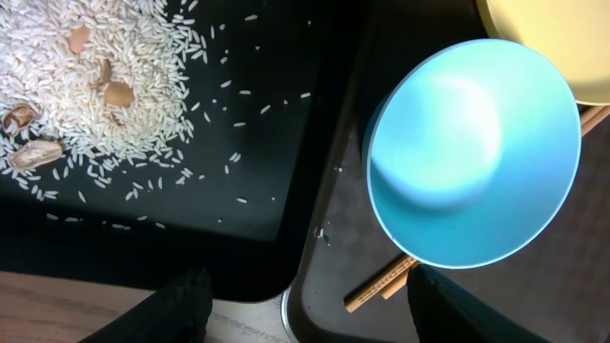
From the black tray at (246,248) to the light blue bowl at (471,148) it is 6.4 inches.
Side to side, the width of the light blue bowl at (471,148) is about 4.7 inches.
